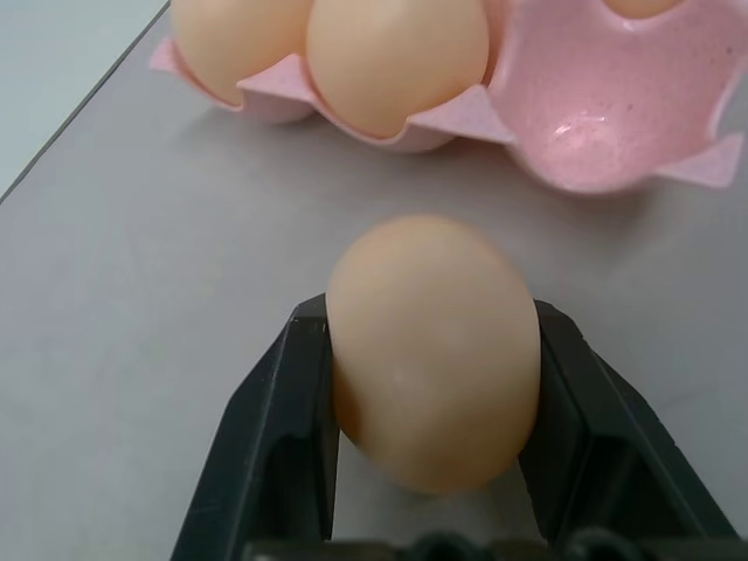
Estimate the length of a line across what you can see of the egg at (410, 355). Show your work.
Physical size ~ 3.3 cm
Endpoints: (333, 362), (539, 346)
Size in pixels = sqrt((539 - 333)**2 + (362 - 346)**2) = 207 px
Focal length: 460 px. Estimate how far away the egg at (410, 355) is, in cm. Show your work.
Depth = focal length * physical size / size in pixels = 460 * 3.3 / 207 = 7.3 cm
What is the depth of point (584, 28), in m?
0.104
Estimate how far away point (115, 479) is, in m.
0.103
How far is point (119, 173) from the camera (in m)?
0.150
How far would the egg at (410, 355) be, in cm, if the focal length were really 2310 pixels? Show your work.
Depth = focal length * physical size / size in pixels = 2310 * 3.3 / 207 = 36.8 cm
